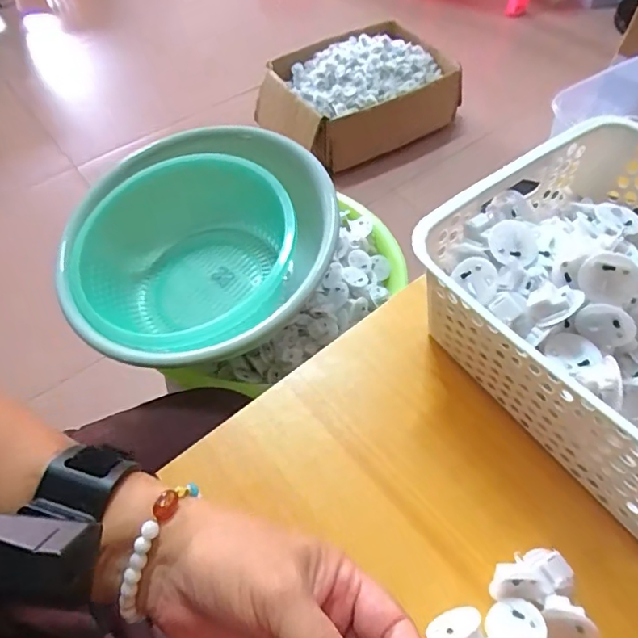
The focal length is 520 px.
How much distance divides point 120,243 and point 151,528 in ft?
1.493

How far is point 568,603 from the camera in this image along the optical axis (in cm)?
31.0

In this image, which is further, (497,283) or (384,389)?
(384,389)

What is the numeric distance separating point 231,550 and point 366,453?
0.558ft

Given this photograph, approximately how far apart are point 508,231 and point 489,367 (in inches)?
3.66

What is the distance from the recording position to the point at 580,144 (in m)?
0.396

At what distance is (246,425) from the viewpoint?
1.293 feet

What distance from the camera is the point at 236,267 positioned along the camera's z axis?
2.038 ft

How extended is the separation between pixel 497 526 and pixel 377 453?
93 millimetres

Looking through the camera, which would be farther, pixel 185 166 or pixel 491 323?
pixel 185 166

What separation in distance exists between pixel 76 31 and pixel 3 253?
2.685ft

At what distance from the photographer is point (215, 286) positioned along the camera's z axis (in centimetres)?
61.8

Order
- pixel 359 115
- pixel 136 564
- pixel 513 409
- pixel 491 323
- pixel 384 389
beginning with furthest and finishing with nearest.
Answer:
pixel 359 115, pixel 384 389, pixel 513 409, pixel 491 323, pixel 136 564

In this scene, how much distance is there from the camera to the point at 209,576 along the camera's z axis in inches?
8.83

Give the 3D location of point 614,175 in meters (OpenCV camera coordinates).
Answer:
(0.235, -0.114, 0.415)

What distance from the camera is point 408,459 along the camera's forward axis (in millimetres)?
380

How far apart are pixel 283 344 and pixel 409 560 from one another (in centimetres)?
30.3

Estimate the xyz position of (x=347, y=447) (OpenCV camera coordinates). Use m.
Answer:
(0.021, 0.095, 0.387)

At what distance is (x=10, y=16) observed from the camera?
156.2 centimetres

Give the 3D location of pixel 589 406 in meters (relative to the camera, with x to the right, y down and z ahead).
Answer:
(0.152, 0.049, 0.293)

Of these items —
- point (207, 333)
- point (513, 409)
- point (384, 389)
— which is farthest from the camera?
point (207, 333)

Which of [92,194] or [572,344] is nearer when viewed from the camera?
[572,344]

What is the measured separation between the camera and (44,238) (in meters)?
1.296
